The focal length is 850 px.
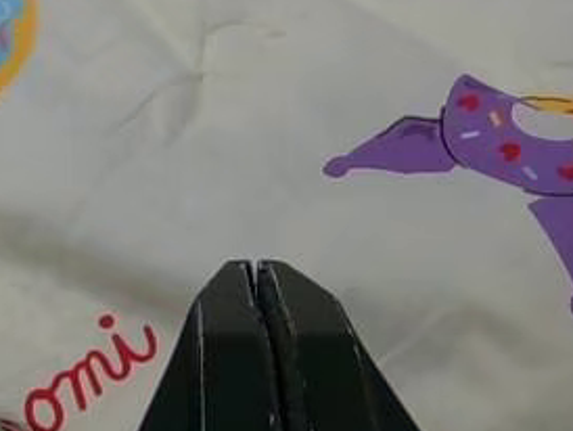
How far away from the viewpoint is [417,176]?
35.4cm

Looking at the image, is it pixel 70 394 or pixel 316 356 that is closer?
pixel 316 356

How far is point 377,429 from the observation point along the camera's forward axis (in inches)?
3.13

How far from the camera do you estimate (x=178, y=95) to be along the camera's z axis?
416 millimetres

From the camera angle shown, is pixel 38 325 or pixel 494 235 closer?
pixel 494 235

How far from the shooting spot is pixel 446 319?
0.33m

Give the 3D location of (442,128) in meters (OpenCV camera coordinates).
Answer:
(0.064, -0.036, 0.366)

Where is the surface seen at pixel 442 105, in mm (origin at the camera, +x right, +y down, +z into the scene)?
(66, -47, 374)

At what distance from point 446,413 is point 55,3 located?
11.60 inches

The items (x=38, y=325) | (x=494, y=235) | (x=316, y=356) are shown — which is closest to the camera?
(x=316, y=356)

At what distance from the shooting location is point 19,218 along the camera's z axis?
1.264 feet

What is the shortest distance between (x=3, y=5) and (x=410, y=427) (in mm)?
432

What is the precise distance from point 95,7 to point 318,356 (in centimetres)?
40.3

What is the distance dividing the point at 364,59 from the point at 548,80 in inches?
3.20

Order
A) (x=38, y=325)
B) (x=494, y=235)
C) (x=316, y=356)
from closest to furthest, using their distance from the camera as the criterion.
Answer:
1. (x=316, y=356)
2. (x=494, y=235)
3. (x=38, y=325)

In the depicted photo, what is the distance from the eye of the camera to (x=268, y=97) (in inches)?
15.89

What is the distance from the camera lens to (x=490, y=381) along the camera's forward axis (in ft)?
1.05

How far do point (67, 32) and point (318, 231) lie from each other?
191 millimetres

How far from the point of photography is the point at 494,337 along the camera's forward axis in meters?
0.32

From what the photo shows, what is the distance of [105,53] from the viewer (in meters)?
0.43

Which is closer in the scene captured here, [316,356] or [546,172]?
[316,356]

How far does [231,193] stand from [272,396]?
29.3 cm

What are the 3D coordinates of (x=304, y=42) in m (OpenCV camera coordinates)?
(0.008, -0.085, 0.422)
